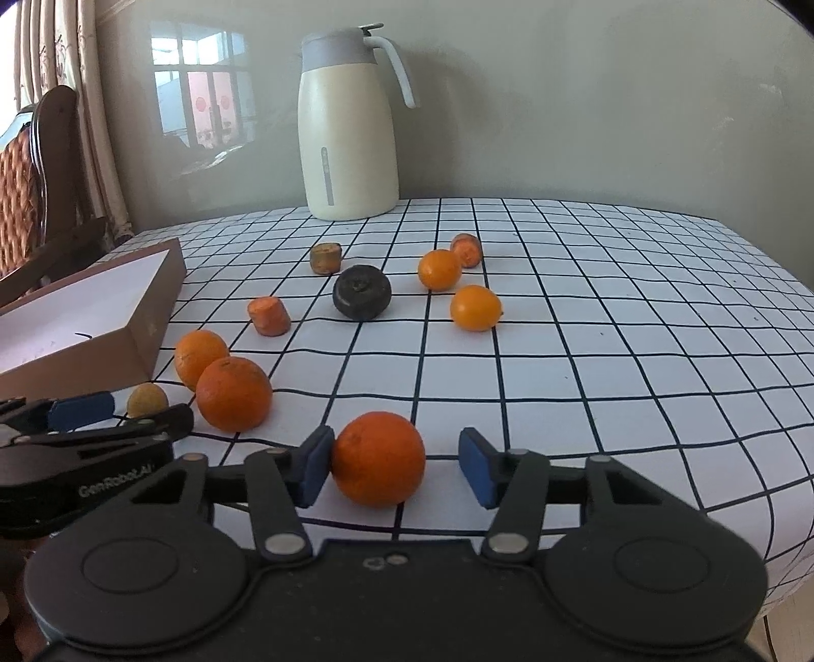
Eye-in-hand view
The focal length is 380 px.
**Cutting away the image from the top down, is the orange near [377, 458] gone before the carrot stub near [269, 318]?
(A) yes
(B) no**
B

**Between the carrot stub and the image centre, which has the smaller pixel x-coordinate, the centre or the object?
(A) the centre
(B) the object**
B

